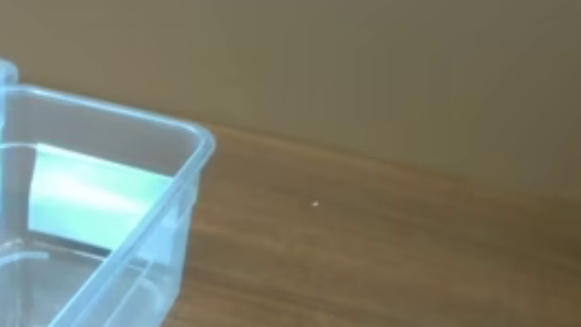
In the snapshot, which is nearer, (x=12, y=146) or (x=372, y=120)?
(x=12, y=146)

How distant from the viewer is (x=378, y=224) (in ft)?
1.736

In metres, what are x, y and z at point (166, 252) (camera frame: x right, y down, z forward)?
(-0.063, 0.046, 0.371)

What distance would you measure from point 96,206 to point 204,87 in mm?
234

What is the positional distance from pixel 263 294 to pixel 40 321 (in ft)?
0.410

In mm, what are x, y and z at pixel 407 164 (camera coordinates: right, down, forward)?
(104, 1, 627)

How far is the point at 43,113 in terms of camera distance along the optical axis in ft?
1.331

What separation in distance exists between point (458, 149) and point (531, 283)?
0.525ft

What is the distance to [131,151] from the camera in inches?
15.83

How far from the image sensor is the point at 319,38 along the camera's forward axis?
594mm

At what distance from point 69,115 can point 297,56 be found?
247mm

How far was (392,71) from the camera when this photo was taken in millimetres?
594

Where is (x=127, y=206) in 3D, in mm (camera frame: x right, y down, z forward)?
(-93, 25, 416)

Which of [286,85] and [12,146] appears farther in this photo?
[286,85]

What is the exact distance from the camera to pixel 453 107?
1.956 ft

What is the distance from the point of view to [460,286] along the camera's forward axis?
47.1 cm

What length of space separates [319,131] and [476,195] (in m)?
0.145

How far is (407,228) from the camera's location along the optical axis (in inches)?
20.81

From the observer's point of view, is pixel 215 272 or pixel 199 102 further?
pixel 199 102

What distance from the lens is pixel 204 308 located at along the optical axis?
1.351ft

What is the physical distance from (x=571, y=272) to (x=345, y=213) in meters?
0.169
